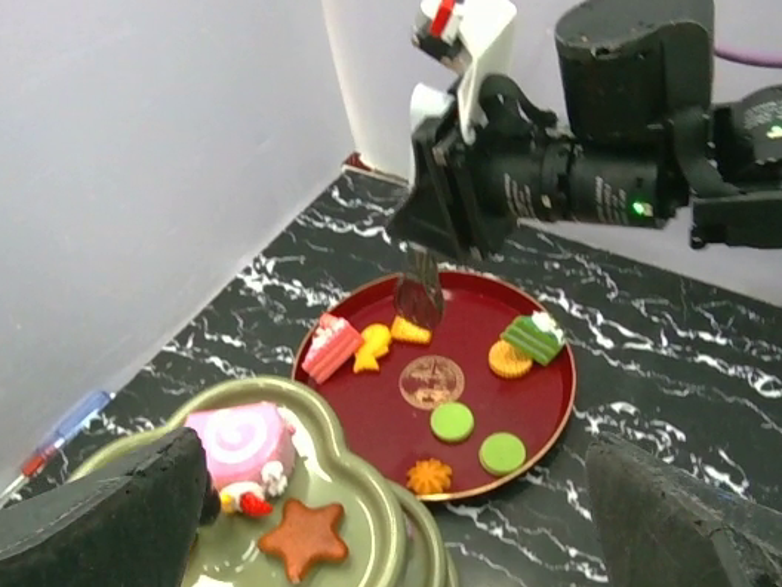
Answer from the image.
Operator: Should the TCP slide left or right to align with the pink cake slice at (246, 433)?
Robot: left
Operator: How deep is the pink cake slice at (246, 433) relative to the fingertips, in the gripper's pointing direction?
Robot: 11.6 centimeters
